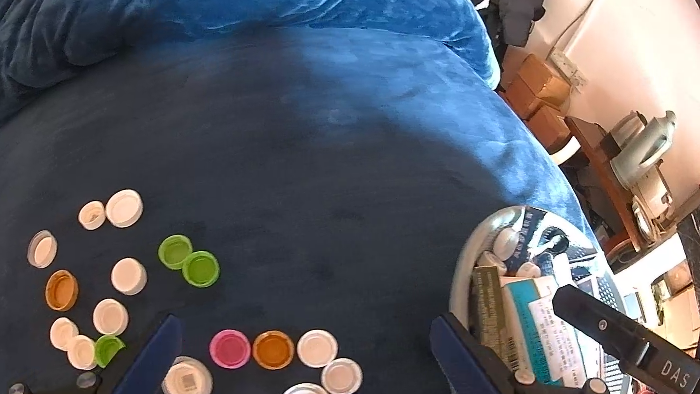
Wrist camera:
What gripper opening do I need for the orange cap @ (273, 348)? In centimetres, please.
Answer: 3.1
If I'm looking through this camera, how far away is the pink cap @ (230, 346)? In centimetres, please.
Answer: 21.4
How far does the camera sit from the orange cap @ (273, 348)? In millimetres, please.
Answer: 217
